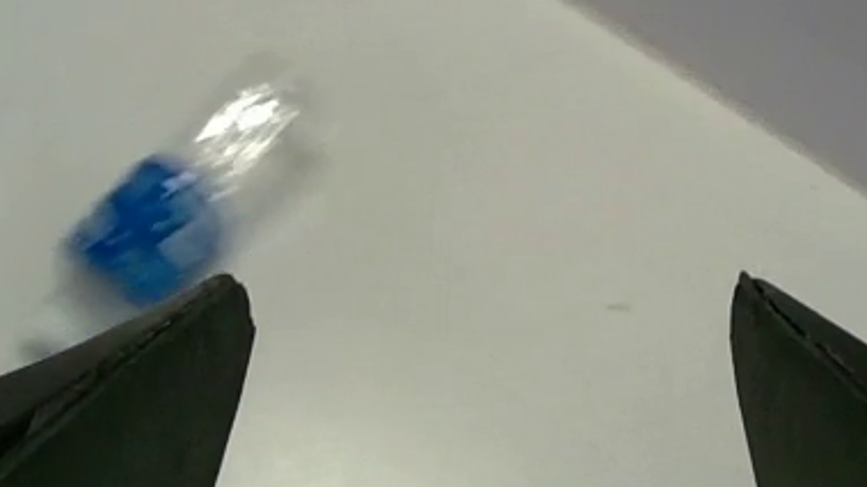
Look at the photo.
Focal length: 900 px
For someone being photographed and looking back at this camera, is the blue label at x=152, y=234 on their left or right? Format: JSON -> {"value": "right"}
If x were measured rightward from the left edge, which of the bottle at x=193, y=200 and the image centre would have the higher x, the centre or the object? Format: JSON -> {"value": "the centre"}
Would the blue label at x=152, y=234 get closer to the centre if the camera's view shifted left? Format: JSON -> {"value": "yes"}
